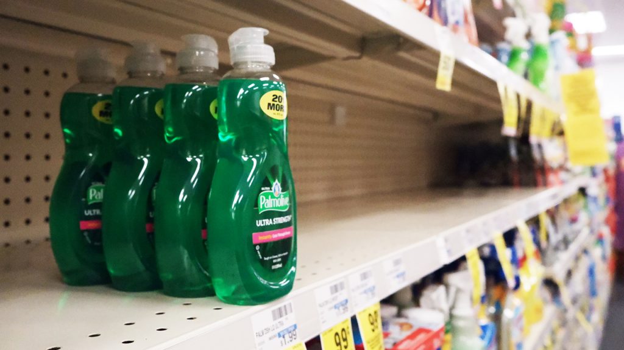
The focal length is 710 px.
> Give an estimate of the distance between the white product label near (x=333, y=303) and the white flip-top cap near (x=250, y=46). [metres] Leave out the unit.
0.211
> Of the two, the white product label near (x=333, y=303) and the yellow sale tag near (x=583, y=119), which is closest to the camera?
white product label
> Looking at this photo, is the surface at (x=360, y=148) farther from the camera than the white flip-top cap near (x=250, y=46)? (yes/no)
yes
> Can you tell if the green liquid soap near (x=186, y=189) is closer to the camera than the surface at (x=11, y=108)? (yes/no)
yes
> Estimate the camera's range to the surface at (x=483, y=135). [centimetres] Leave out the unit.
196.8
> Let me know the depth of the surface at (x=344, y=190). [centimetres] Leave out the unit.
129.2
